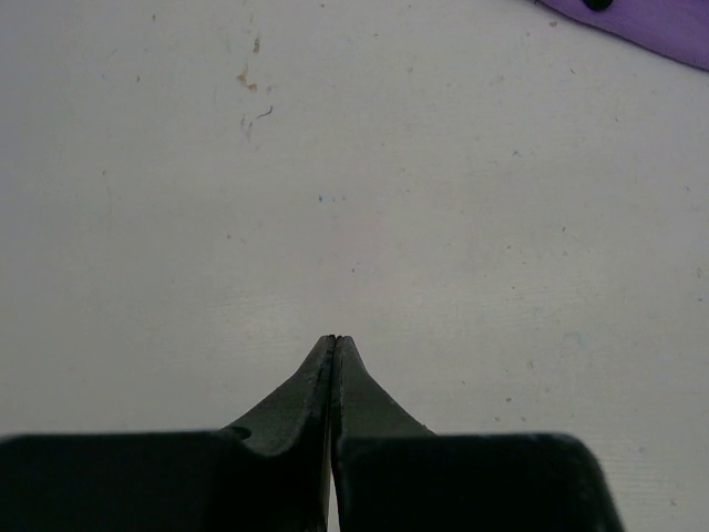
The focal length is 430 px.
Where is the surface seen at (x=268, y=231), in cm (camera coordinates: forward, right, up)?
(33.9, -7.3, 3.0)

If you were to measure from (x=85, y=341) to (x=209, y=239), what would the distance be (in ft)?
0.400

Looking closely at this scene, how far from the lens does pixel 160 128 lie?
1.191 ft

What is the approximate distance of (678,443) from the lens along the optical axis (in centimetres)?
29.2

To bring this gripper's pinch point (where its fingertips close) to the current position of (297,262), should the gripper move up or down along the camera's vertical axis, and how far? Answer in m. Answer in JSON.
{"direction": "up", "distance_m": 0.030}

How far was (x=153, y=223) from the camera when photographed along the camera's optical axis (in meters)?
0.345

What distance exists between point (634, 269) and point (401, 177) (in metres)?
0.187

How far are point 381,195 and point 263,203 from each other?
94mm

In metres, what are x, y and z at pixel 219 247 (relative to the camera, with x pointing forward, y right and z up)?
(0.338, -0.111, 0.017)

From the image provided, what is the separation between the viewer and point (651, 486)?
28.8 cm

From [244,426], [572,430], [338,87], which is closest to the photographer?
[244,426]

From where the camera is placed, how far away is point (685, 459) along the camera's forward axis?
0.290 meters

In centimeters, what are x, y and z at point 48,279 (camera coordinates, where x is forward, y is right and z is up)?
(34.0, -25.0, -0.8)

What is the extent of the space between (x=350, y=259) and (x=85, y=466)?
300mm

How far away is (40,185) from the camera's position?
35.8cm

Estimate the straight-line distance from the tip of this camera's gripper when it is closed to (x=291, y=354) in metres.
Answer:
0.179

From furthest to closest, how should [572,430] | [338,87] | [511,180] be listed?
[338,87], [511,180], [572,430]

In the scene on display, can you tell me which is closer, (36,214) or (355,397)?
(355,397)

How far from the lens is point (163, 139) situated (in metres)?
0.361

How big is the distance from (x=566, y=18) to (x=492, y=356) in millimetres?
293

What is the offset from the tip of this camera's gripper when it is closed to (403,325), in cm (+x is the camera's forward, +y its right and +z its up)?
(17.0, 3.9, -1.6)

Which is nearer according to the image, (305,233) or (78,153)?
(305,233)

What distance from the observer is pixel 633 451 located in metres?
0.292

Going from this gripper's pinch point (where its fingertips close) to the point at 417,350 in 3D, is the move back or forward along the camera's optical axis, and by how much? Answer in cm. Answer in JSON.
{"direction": "forward", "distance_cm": 16.6}

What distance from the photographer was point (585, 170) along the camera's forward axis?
1.101 feet

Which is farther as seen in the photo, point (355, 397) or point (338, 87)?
point (338, 87)

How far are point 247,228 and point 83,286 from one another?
13.7 centimetres
